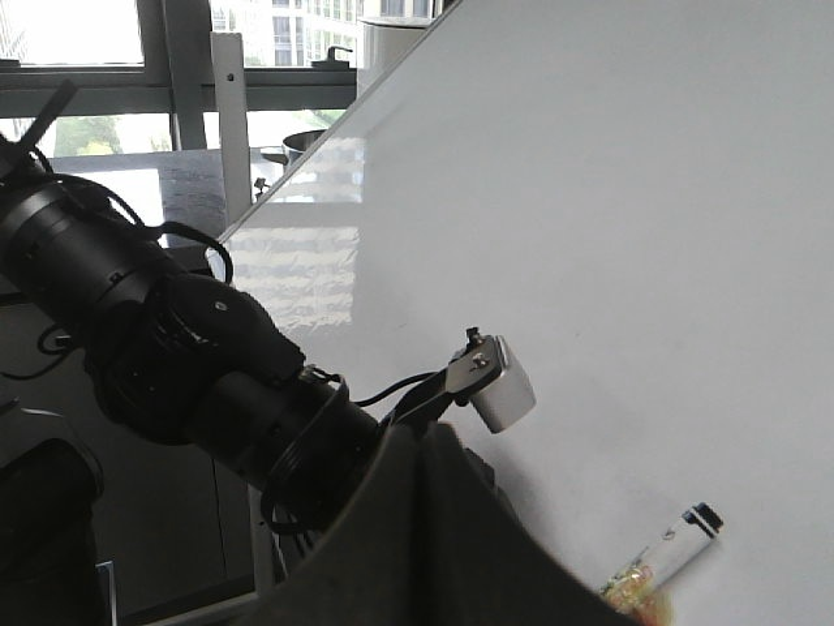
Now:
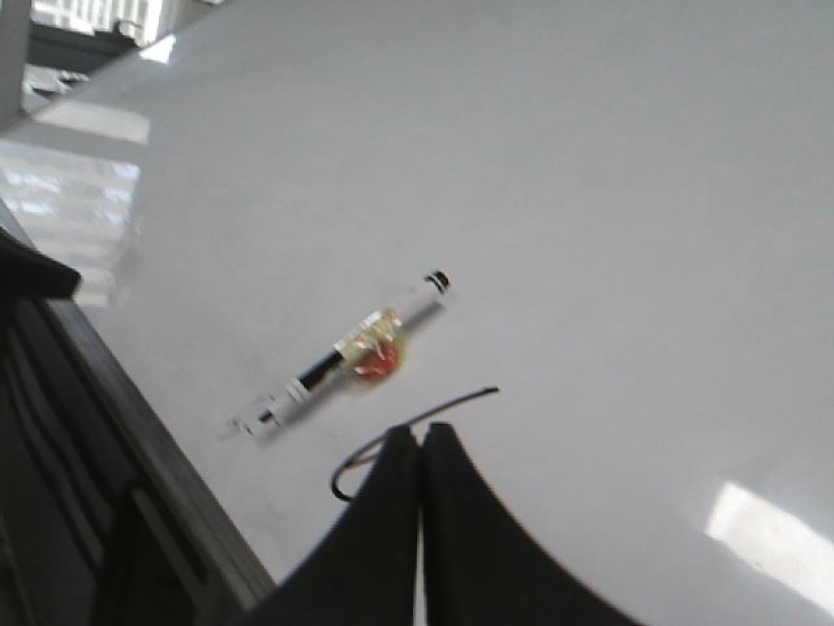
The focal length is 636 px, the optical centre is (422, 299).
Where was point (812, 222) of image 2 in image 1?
out of view
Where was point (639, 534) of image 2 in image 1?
out of view
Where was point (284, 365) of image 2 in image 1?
hidden
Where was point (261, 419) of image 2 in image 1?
out of view
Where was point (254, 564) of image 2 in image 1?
out of view
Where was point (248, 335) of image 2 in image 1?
hidden
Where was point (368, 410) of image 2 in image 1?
out of view
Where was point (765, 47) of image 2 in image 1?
out of view
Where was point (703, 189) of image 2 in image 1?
out of view
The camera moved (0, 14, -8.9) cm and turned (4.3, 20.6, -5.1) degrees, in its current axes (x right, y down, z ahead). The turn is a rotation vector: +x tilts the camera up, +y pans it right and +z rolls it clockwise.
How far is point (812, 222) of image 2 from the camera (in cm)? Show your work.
In image 1: out of view, so can't triangulate
Estimated depth ≈ 36.7 cm
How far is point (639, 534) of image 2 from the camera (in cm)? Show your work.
In image 1: out of view, so can't triangulate
Estimated depth ≈ 29.1 cm
